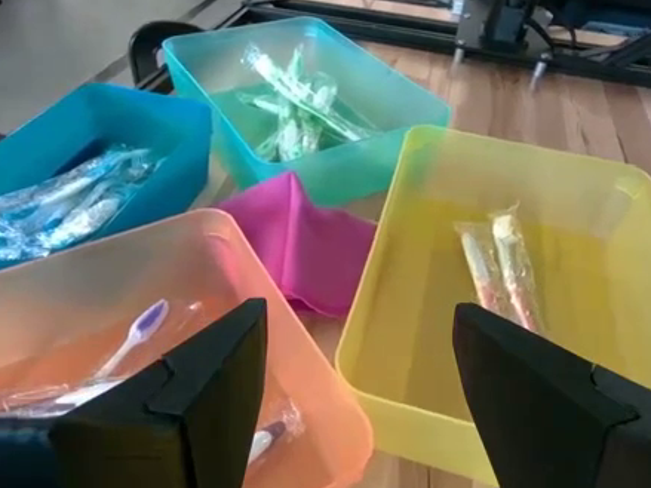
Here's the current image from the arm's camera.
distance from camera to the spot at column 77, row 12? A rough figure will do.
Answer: around 2.99 m
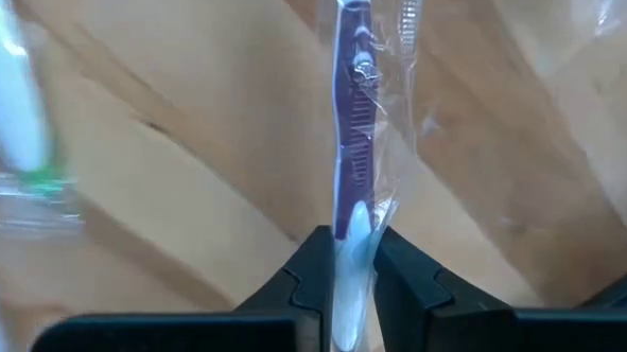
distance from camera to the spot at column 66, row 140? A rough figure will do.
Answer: around 0.10 m
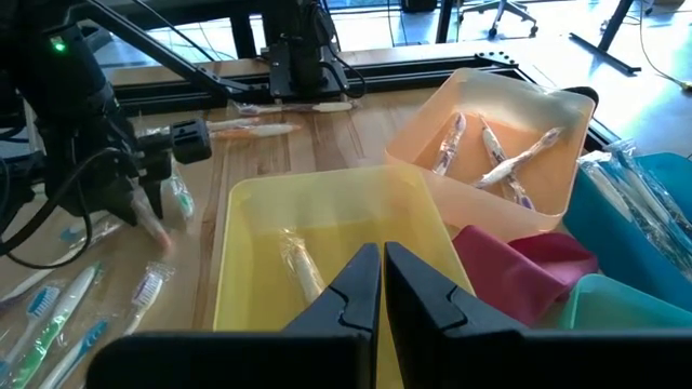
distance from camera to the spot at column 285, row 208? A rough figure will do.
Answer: around 0.36 m
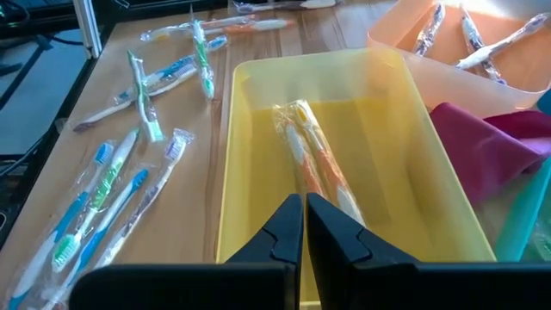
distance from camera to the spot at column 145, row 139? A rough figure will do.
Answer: around 0.35 m
